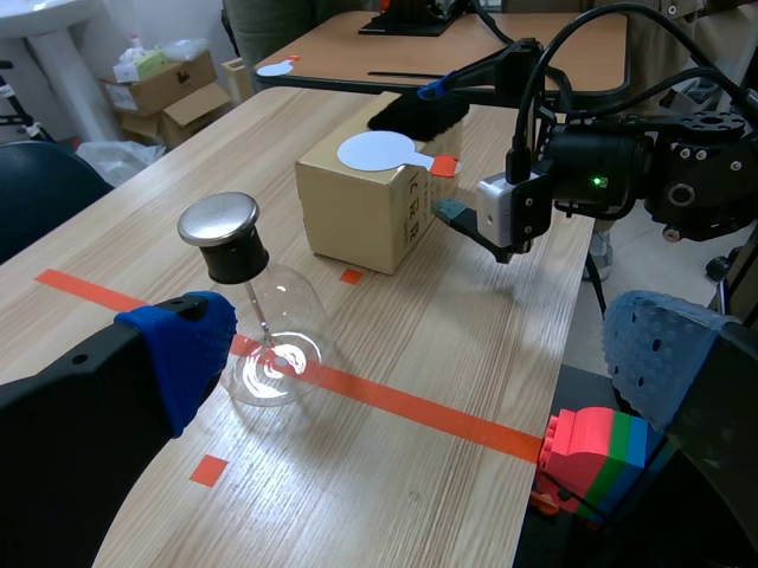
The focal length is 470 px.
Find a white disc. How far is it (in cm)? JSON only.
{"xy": [377, 150], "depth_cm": 42.0}
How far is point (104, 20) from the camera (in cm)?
204.5
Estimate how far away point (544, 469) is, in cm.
30.1
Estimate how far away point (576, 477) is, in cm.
28.8
